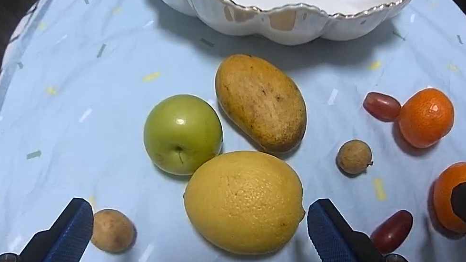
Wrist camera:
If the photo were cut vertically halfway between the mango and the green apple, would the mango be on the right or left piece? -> right
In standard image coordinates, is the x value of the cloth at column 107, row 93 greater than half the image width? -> no
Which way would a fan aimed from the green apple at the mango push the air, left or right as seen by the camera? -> right
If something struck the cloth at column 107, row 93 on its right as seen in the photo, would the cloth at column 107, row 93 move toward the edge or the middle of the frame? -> the edge
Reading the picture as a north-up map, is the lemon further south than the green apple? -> yes
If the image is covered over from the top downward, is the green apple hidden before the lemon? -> yes
